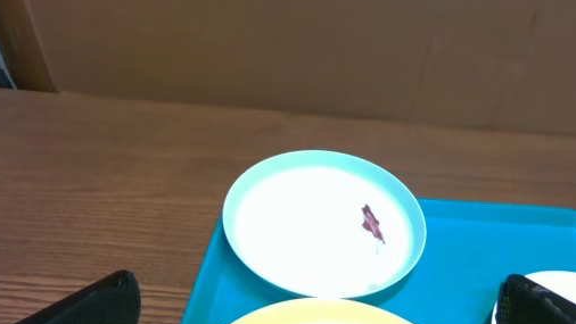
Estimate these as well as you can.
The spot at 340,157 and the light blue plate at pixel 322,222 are 3.2in apart.
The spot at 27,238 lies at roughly 13.5in from the camera.
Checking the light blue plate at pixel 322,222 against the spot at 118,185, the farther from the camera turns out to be the spot at 118,185.
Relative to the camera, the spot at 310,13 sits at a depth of 21.2in.
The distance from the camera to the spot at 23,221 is 14.3in.
